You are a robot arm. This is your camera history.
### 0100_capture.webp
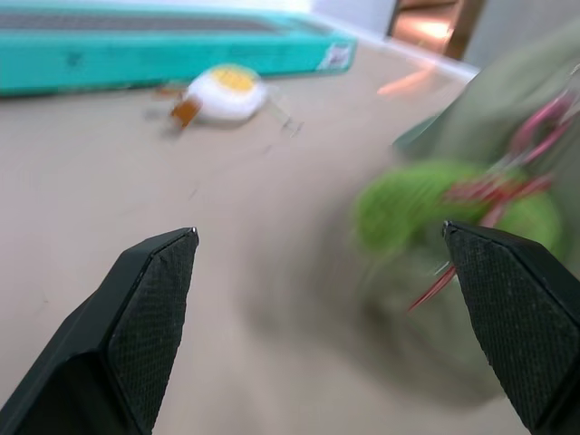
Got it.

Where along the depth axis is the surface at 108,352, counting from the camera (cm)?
5.6 cm
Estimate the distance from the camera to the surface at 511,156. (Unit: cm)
13.7 cm
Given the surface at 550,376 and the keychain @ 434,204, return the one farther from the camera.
the keychain @ 434,204
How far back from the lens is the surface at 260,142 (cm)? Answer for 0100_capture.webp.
34.7 cm
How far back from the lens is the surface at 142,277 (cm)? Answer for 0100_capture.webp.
6.9 cm
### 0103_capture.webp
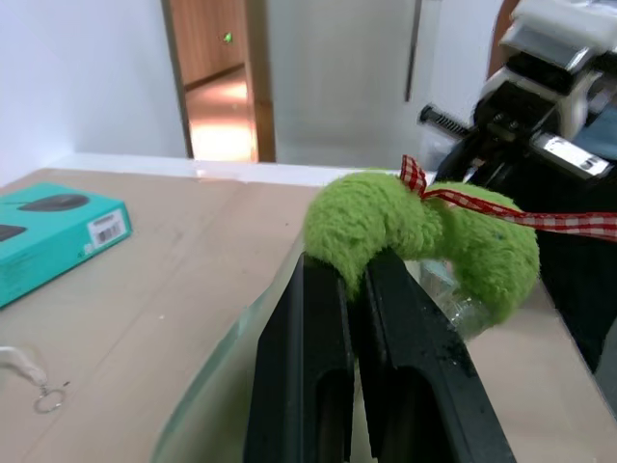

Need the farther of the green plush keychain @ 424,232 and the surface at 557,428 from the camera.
the surface at 557,428
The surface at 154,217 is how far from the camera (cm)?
51.2 cm
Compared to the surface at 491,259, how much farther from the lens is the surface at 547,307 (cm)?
25.9 cm
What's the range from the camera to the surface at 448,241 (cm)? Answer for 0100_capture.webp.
10.1 cm
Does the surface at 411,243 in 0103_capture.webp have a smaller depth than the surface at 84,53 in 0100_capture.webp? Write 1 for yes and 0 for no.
1
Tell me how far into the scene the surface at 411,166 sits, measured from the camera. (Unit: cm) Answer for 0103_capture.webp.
10.1 cm
